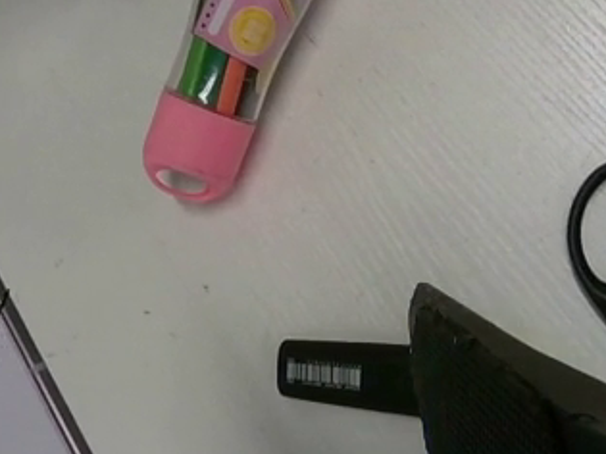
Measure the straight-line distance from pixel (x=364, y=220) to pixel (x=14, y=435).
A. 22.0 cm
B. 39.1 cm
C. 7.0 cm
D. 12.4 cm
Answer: A
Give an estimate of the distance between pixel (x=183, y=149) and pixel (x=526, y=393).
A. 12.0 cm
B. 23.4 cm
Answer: B
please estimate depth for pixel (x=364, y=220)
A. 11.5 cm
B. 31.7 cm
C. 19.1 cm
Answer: B
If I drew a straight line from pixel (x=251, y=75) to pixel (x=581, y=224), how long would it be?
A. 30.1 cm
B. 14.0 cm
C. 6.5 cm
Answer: B
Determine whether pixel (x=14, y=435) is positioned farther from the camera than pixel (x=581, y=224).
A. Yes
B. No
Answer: A
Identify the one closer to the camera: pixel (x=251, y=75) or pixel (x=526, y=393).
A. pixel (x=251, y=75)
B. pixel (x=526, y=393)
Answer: B
